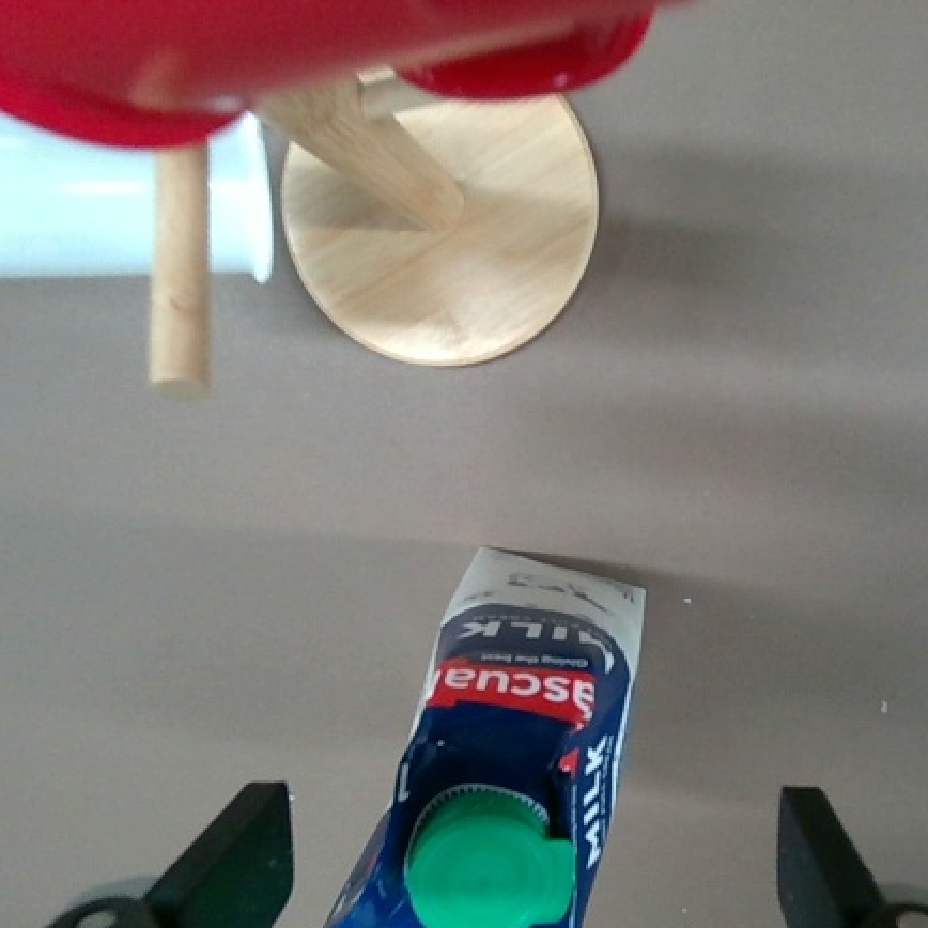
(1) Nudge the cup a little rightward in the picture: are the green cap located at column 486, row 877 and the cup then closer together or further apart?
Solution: Closer together
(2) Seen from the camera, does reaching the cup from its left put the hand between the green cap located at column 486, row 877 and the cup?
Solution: No
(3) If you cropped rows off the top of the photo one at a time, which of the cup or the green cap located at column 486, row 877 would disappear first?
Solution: The cup
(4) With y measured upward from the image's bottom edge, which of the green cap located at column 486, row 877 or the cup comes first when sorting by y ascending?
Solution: The green cap
